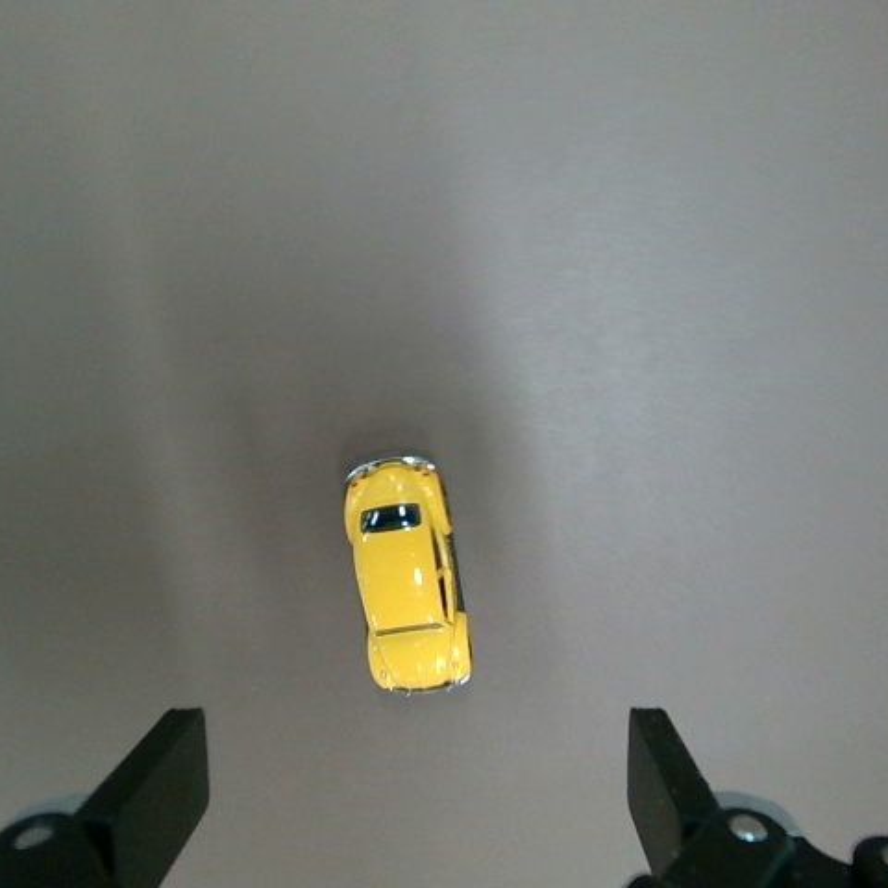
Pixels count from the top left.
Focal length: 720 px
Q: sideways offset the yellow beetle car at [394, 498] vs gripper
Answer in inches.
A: left 0.8in
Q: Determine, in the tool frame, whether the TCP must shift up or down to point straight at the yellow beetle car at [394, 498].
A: up
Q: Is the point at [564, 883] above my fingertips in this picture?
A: no
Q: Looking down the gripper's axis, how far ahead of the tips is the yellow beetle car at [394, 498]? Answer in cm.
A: 15.1cm
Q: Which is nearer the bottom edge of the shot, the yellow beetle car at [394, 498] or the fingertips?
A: the fingertips
